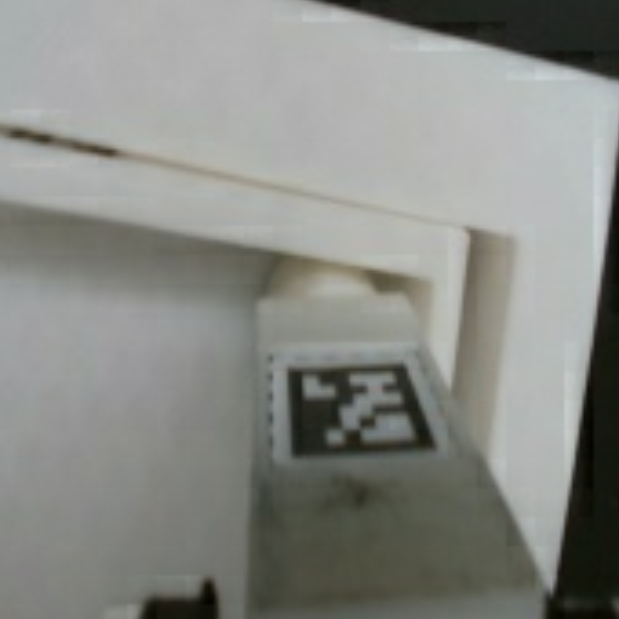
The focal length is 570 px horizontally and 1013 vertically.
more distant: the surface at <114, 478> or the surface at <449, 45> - the surface at <114, 478>
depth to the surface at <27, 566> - 15 cm
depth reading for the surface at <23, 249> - 14 cm
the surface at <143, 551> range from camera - 15 cm
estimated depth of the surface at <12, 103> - 11 cm
